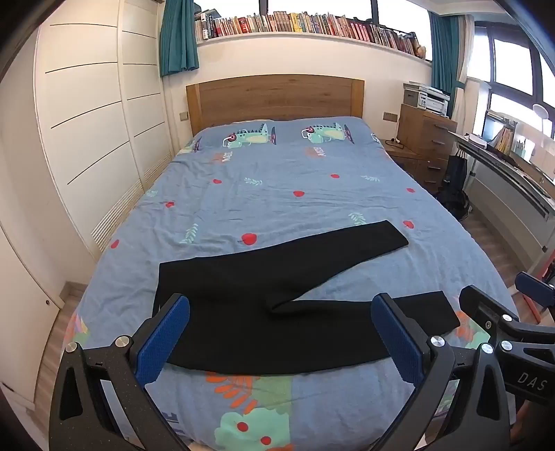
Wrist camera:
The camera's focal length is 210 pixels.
Q1. Who's closer to the camera, the spot at <180, 119> or the spot at <165, 226>?
A1. spot at <165, 226>

Q2. Which is the far one, the spot at <312, 56> or the spot at <307, 262>?
A2. spot at <312, 56>

Q3. From the camera, how far is the spot at <341, 122> (cm)?
A3. 124.1

Q4. The spot at <183, 386> and the spot at <343, 316>: which is further from the camera?
A4. spot at <343, 316>

Q5. Let me check the distance from the spot at <341, 122> to the spot at <312, 56>. Report lengths in cm.
A5. 55.2

Q6. What distance is there between the spot at <343, 316> and the spot at <183, 386> (cm)?
A6. 32.2

